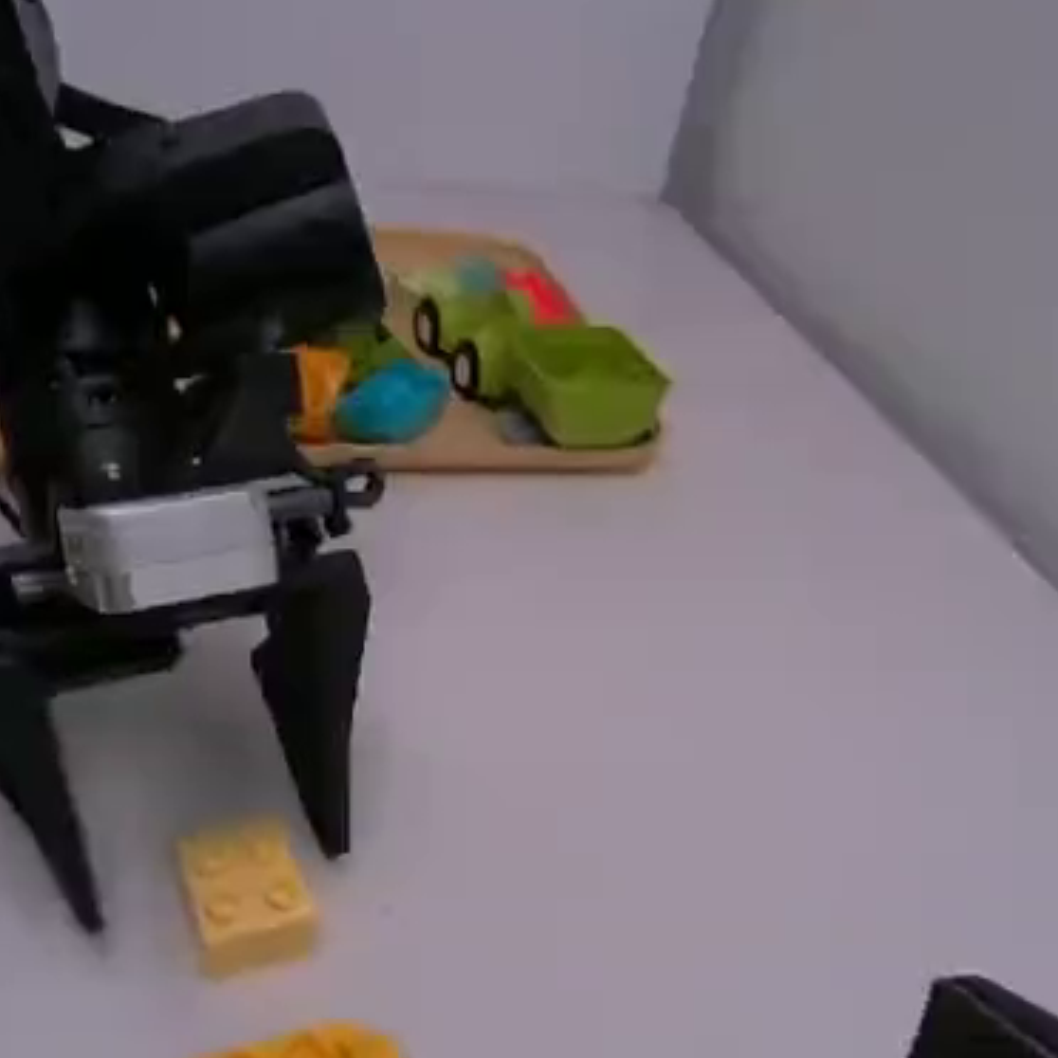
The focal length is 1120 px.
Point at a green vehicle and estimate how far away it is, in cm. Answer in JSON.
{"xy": [581, 376], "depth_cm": 55.5}
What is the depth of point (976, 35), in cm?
58.1
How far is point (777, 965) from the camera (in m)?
0.334
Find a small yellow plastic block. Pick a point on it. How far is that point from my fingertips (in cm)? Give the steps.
Where the fingertips would meet: at (387, 1048), depth ~ 9.5 cm
Small yellow plastic block: at (246, 894), depth ~ 31.1 cm
Ahead = object depth - fingertip depth = 31.1 - 9.5 = 21.6 cm
Right of the fingertips ~ -3.8 cm
Down from the fingertips ~ 3.6 cm
Total distance = sqrt(ahead**2 + right**2 + down**2) = sqrt(21.6**2 + (-3.8)**2 + 3.6**2) = 22.2 cm
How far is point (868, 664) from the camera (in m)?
0.453
